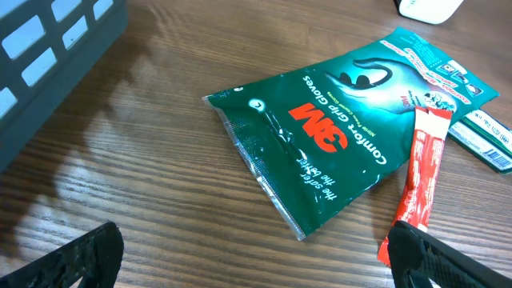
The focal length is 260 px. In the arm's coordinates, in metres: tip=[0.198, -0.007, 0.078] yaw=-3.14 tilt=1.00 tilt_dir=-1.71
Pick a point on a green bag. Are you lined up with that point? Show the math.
Green bag: pixel (337, 137)
Going straight down, the gripper lands at: (225, 263)
Offset right in the picture ≈ 0.087 m
Offset up in the picture ≈ 0.100 m
Picture right, in the arm's axes = (cos(yaw), sin(yaw)) = (cos(-3.14), sin(-3.14)) = (-1.000, -0.002)
Picture up, in the arm's axes = (-sin(yaw), cos(yaw)) = (0.002, -1.000)
Move = offset right * picture right + offset up * picture up = 0.087 * (-1.000, -0.002) + 0.100 * (0.002, -1.000) = (-0.087, -0.100) m
New position = tip + move = (0.198, -0.007) + (-0.087, -0.100) = (0.111, -0.107) m
Distance to move = sqrt((-0.087)^2 + (-0.100)^2) = 0.133 m
Lined up (within 0.02 m)? 0.133 >= 0.02, so no
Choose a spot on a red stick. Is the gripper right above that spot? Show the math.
Red stick: pixel (420, 180)
Going straight down, the gripper lands at: (225, 263)
Offset right in the picture ≈ 0.153 m
Offset up in the picture ≈ 0.064 m
Picture right, in the arm's axes = (cos(yaw), sin(yaw)) = (cos(-3.14), sin(-3.14)) = (-1.000, -0.002)
Picture up, in the arm's axes = (-sin(yaw), cos(yaw)) = (0.002, -1.000)
Move = offset right * picture right + offset up * picture up = 0.153 * (-1.000, -0.002) + 0.064 * (0.002, -1.000) = (-0.153, -0.064) m
New position = tip + move = (0.198, -0.007) + (-0.153, -0.064) = (0.045, -0.071) m
Distance to move = sqrt((-0.153)^2 + (-0.064)^2) = 0.166 m
Lined up (within 0.02 m)? 0.166 >= 0.02, so no
